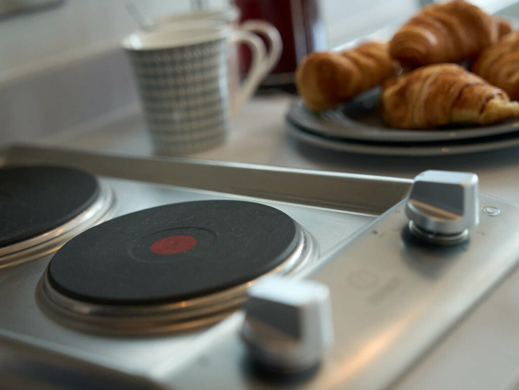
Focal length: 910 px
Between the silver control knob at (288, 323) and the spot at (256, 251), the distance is 9 cm.
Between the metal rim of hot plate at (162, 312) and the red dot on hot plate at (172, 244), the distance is 7 cm.
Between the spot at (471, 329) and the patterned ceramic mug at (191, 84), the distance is 35 cm.
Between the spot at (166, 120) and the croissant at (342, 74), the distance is 15 cm.
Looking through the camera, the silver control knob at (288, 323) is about 43 cm away.
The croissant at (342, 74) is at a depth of 76 cm.
